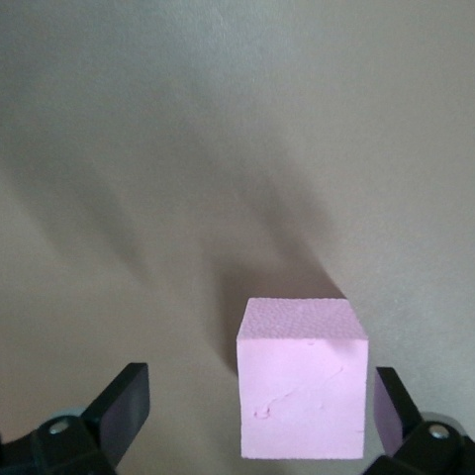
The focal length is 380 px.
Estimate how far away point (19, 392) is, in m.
0.24
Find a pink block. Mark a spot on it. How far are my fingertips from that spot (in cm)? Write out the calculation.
Where the fingertips would meet: pixel (262, 386), depth ≈ 16.4 cm
Pink block: pixel (301, 346), depth ≈ 17.3 cm
Forward = object depth − fingertip depth = 17.3 − 16.4 = 0.9 cm
Right of the fingertips ≈ 1.7 cm
Down from the fingertips ≈ -1.5 cm
Distance = √(forward² + right² + down²) = √(0.9² + 1.7² + (-1.5)²) = 2.4 cm
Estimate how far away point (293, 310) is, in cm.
21.0
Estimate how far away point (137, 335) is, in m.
0.23
